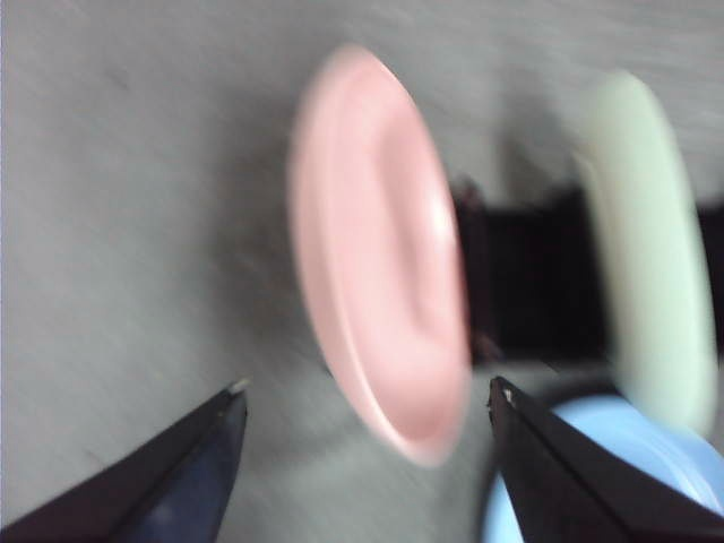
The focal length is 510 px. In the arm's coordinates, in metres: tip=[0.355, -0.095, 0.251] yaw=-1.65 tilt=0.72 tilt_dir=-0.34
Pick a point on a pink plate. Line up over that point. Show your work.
Pink plate: pixel (370, 203)
Spot straight below the gripper: (297, 428)
Error right in the picture: about 0.026 m
Error up in the picture: about 0.112 m
Picture right, in the arm's axes = (cos(yaw), sin(yaw)) = (cos(-1.65), sin(-1.65)) = (-0.079, -0.997)
Picture up, in the arm's axes = (-sin(yaw), cos(yaw)) = (0.997, -0.079)
Move = error right * picture right + error up * picture up = 0.026 * (-0.079, -0.997) + 0.112 * (0.997, -0.079) = (0.110, -0.035) m
New position = tip + move = (0.355, -0.095) + (0.110, -0.035) = (0.465, -0.130) m
Distance to move = sqrt(0.110^2 + (-0.035)^2) = 0.115 m
Lined up before the move (within 0.02 m)? 0.115 >= 0.02, so no
